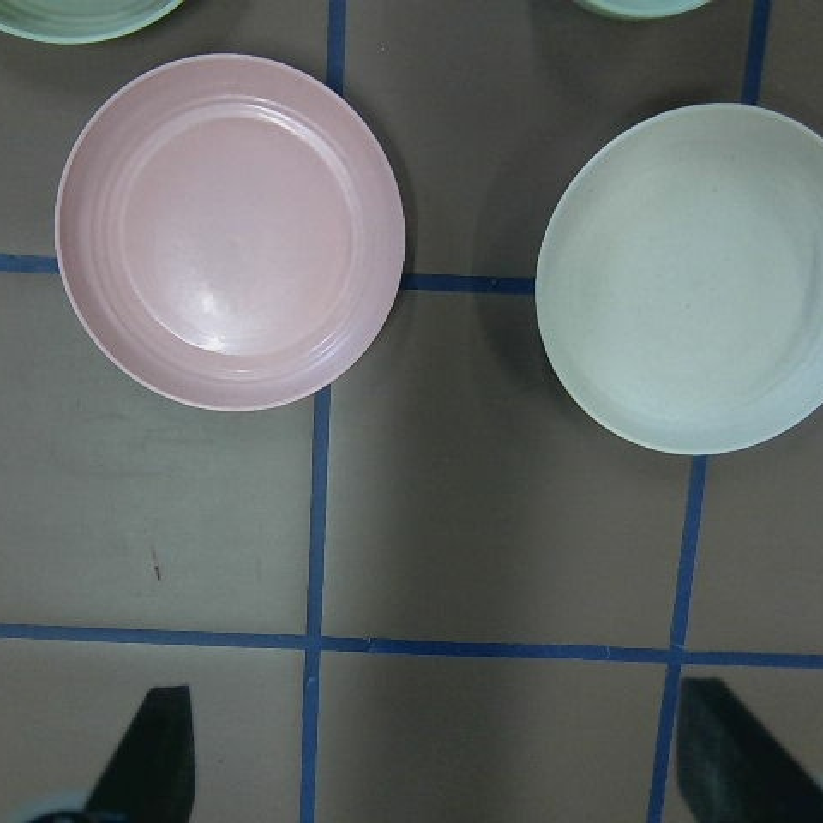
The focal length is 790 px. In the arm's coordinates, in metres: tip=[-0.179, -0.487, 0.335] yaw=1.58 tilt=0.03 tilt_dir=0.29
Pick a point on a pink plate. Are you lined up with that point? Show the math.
Pink plate: pixel (230, 232)
Spot straight below the gripper: (387, 428)
Error right in the picture ≈ -0.091 m
Error up in the picture ≈ 0.122 m
Picture right, in the arm's axes = (cos(yaw), sin(yaw)) = (cos(1.58), sin(1.58)) = (-0.009, 1.000)
Picture up, in the arm's axes = (-sin(yaw), cos(yaw)) = (-1.000, -0.009)
Move = error right · picture right + error up · picture up = -0.091 · (-0.009, 1.000) + 0.122 · (-1.000, -0.009) = (-0.121, -0.092) m
Goal = tip + move = (-0.179, -0.487) + (-0.121, -0.092) = (-0.300, -0.579) m
Length of the move = √((-0.121)² + (-0.092)²) = 0.152 m
Lined up (within 0.02 m)? 0.152 ≥ 0.02, so no
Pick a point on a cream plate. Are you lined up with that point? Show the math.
Cream plate: pixel (702, 280)
Spot straight below the gripper: (387, 428)
Error right in the picture ≈ 0.191 m
Error up in the picture ≈ 0.087 m
Picture right, in the arm's axes = (cos(yaw), sin(yaw)) = (cos(1.58), sin(1.58)) = (-0.009, 1.000)
Picture up, in the arm's axes = (-sin(yaw), cos(yaw)) = (-1.000, -0.009)
Move = error right · picture right + error up · picture up = 0.191 · (-0.009, 1.000) + 0.087 · (-1.000, -0.009) = (-0.089, 0.190) m
Goal = tip + move = (-0.179, -0.487) + (-0.089, 0.190) = (-0.268, -0.297) m
Length of the move = √((-0.089)² + 0.190²) = 0.210 m
Lined up (within 0.02 m)? 0.210 ≥ 0.02, so no
